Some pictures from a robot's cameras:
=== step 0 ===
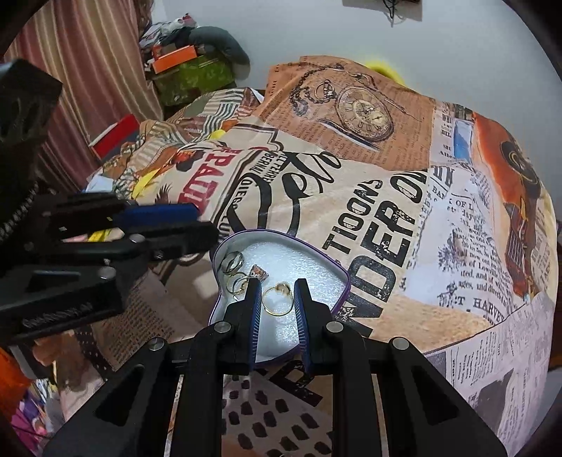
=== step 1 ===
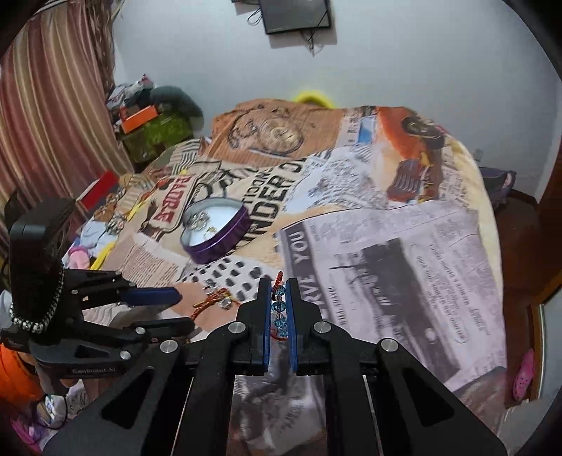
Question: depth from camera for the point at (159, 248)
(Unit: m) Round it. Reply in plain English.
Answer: I'd estimate 0.31 m.

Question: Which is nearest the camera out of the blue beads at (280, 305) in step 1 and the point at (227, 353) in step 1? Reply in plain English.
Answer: The closer one is the point at (227, 353) in step 1.

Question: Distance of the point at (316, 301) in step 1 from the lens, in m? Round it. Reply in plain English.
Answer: Approximately 0.18 m.

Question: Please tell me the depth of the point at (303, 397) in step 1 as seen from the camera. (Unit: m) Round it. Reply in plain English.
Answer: I'd estimate 0.12 m.

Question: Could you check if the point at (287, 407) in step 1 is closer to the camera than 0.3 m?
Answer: yes

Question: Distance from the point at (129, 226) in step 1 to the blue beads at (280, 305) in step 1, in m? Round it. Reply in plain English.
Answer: About 0.43 m, straight-line.

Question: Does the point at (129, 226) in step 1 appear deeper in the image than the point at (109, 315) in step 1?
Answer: yes

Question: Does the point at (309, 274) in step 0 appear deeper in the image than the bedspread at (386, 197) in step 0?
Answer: no

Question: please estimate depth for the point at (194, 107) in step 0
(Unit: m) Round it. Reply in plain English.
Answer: It's about 0.86 m away.

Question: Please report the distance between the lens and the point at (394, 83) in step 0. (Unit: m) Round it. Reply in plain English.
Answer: I'd estimate 0.41 m.

